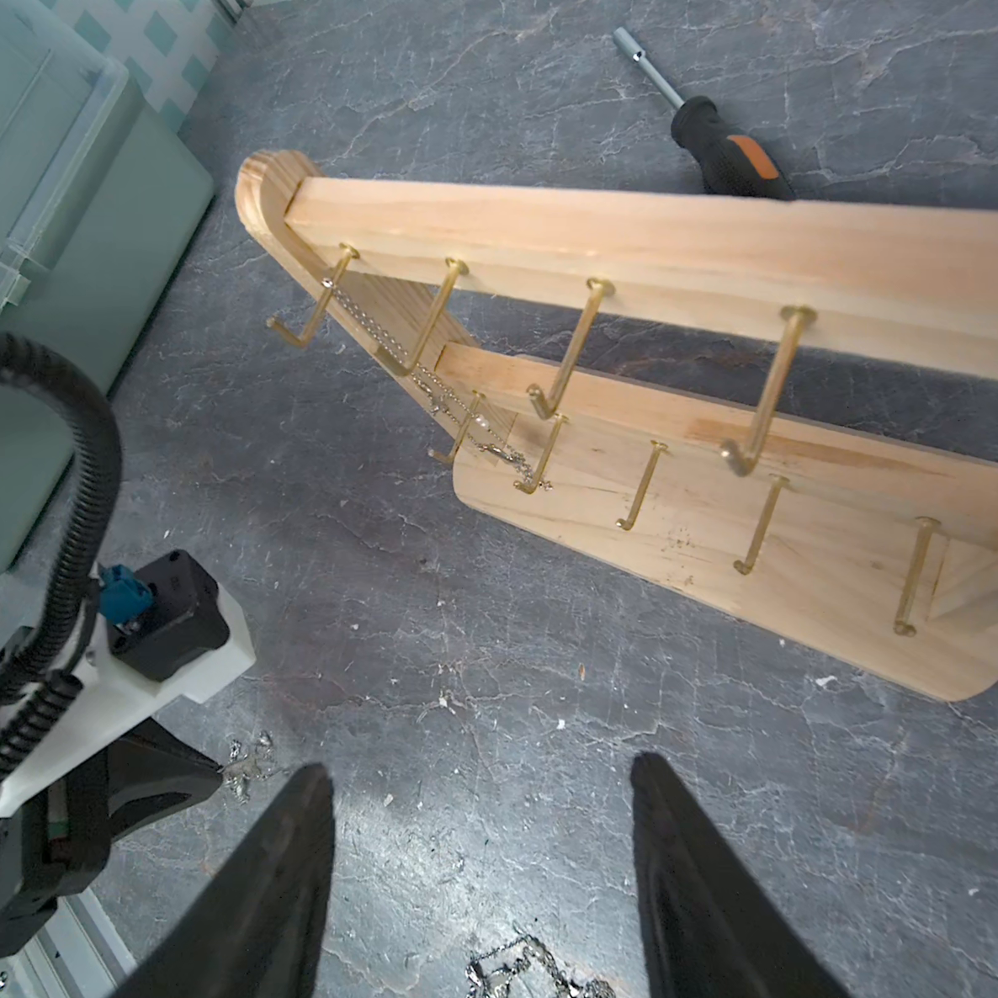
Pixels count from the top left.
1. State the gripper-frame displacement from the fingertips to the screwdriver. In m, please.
right by 0.130 meters / up by 0.095 meters / forward by 0.261 meters
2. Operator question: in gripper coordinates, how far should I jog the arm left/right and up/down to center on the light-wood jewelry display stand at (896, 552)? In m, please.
right by 0.169 meters / down by 0.036 meters
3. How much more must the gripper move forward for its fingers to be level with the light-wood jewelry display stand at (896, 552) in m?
~0.133 meters
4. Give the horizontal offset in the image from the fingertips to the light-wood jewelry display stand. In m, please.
right by 0.169 meters
